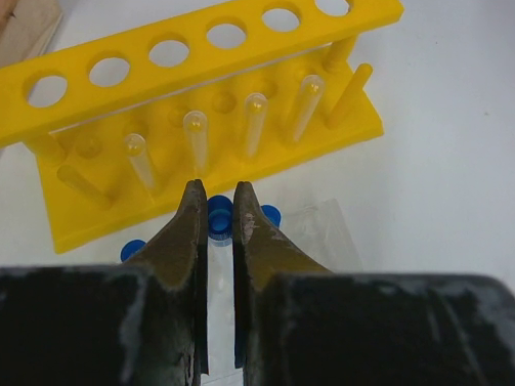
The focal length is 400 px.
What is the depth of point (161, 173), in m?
0.26
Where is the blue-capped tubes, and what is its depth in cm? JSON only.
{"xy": [220, 213], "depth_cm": 13.7}
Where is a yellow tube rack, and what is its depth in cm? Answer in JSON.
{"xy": [191, 58], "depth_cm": 20.3}
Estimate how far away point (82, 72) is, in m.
0.20
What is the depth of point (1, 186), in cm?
26.6
